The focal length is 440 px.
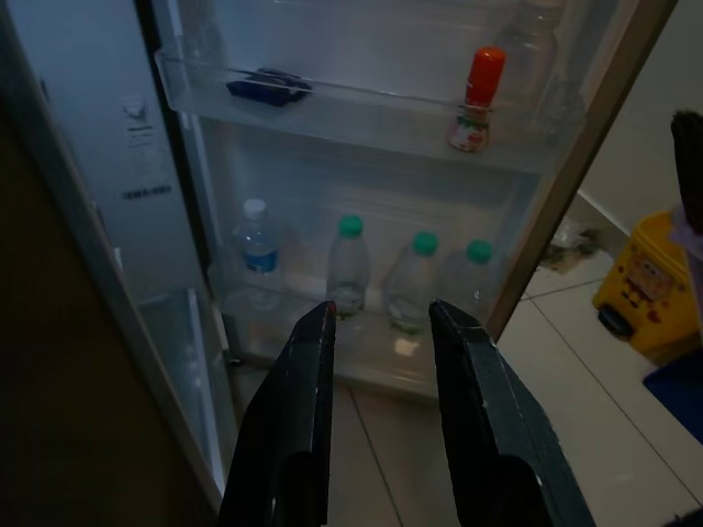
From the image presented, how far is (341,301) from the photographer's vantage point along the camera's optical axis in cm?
56.4

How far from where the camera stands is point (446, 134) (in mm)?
393

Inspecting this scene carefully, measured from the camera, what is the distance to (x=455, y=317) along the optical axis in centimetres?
9.5

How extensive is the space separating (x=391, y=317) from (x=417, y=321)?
3.5 centimetres

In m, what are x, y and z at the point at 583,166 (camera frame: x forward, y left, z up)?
(0.452, -0.240, 0.102)

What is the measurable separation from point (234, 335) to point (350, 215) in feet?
1.342

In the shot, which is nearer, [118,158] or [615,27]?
[615,27]

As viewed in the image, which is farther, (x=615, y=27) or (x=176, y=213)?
(x=176, y=213)

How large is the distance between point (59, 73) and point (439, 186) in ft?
1.341

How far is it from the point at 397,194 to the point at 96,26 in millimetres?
348

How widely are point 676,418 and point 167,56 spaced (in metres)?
1.068

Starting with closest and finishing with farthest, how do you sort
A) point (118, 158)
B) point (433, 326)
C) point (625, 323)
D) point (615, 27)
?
point (433, 326) → point (615, 27) → point (118, 158) → point (625, 323)

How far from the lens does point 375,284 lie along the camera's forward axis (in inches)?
23.47

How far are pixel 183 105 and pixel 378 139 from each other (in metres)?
0.191

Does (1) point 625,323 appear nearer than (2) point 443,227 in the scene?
No

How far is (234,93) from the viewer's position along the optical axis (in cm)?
42.8

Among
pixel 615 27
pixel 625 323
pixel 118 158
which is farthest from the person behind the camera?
pixel 625 323

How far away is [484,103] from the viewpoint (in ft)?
1.205

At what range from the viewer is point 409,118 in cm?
40.5

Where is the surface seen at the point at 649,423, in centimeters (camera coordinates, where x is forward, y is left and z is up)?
(86.5, -59.0, -31.2)

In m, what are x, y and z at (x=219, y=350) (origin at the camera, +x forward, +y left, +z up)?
(0.786, 0.236, -0.152)

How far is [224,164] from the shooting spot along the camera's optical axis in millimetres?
532

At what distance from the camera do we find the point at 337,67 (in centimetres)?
43.9
